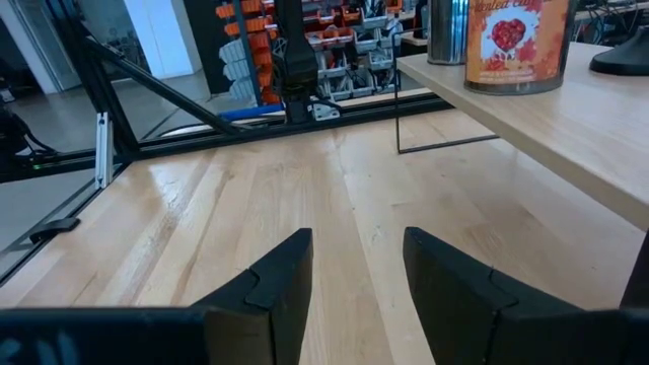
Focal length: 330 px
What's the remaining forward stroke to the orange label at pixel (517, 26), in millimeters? I'd say 166 mm.
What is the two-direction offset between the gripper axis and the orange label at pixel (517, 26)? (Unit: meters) Move the gripper 0.13 m right and 0.08 m up.
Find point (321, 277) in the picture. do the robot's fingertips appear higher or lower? In the picture, the robot's fingertips appear higher than point (321, 277).
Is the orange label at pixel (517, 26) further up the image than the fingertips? Yes.
